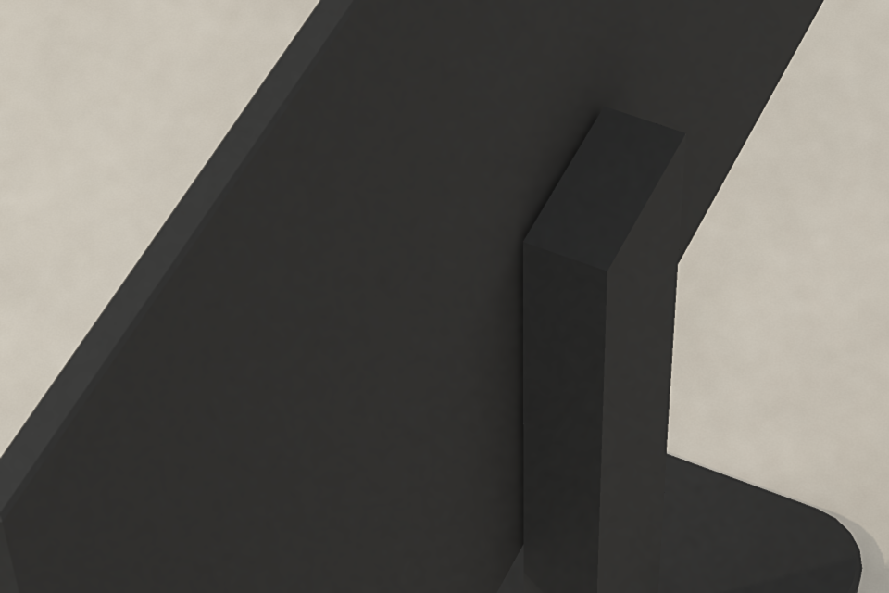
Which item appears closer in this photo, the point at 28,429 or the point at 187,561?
the point at 28,429

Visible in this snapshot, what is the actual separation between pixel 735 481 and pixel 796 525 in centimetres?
2.9

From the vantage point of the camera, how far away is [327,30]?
0.63 meters

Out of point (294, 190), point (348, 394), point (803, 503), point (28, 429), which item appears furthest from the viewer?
point (803, 503)

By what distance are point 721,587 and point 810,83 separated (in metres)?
0.26

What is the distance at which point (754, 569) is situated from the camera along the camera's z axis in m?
1.06

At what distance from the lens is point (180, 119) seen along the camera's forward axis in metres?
1.22

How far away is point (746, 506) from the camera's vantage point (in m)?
1.08

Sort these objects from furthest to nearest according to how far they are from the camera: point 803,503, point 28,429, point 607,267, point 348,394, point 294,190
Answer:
1. point 803,503
2. point 607,267
3. point 348,394
4. point 294,190
5. point 28,429

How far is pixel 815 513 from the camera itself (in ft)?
3.53

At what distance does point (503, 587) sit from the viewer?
1060 millimetres

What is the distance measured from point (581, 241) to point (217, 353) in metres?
0.20

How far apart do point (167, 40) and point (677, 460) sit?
1.001 ft

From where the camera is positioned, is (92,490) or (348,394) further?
(348,394)

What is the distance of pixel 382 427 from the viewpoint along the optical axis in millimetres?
751

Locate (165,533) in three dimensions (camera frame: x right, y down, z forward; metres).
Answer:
(-0.059, 0.050, 0.633)

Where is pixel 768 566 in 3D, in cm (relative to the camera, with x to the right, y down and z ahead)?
(11.6, 9.7, 106.3)

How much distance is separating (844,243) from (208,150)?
0.26 m

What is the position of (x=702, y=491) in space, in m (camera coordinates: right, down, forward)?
(0.094, 0.071, 1.084)

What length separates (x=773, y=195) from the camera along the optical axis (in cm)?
118.6

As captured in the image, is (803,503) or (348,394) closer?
(348,394)

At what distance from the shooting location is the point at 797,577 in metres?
1.06

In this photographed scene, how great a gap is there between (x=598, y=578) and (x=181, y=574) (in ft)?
0.95
